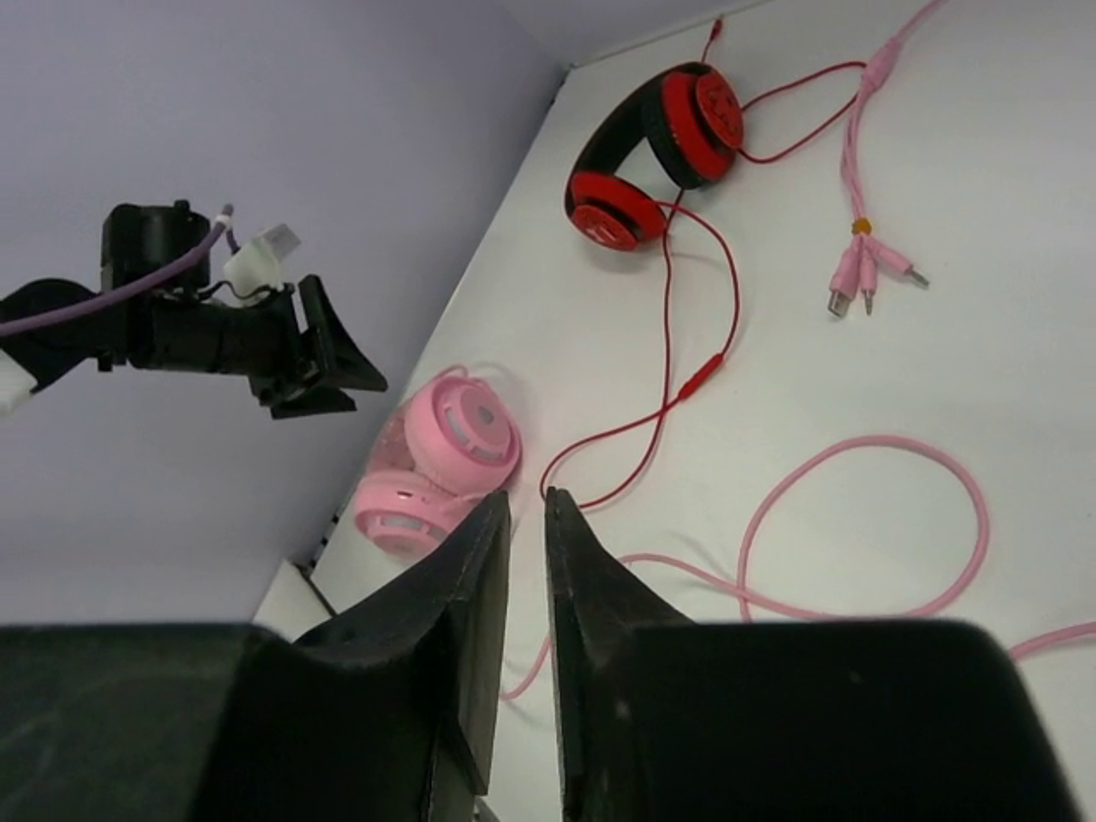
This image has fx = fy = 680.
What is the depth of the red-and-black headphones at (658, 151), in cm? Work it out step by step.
True size ~ 15.6 cm
Opposite edges: (577, 228), (728, 86)
Apparent size = sqrt((728 - 577)**2 + (228 - 86)**2) = 207 px
Depth = focal length * true size / apparent size = 680 * 15.6 / 207 = 51.2 cm
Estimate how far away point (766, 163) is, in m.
0.516
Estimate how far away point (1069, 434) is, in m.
0.300
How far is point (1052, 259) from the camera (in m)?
0.337
